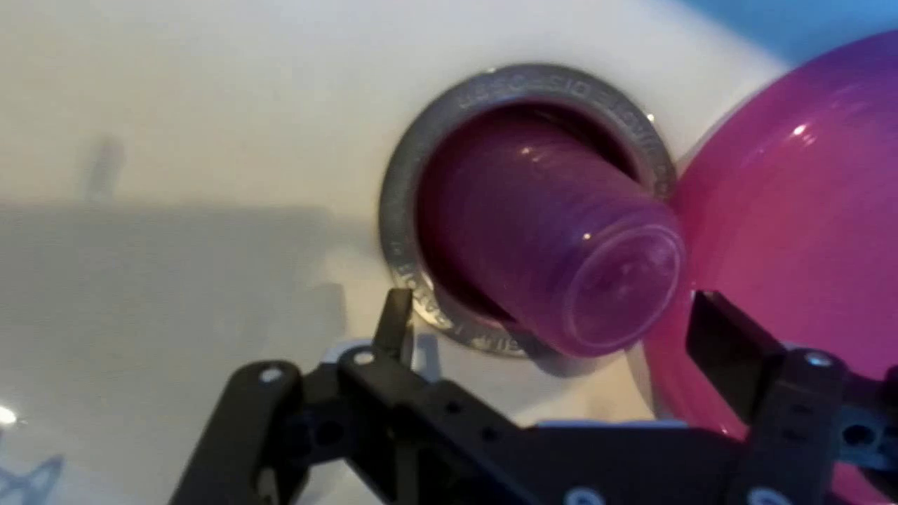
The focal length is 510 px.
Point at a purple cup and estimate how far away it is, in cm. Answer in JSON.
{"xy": [547, 232], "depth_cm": 16.1}
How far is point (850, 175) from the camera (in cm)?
17.7
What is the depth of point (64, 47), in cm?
18.1
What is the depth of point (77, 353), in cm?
21.3
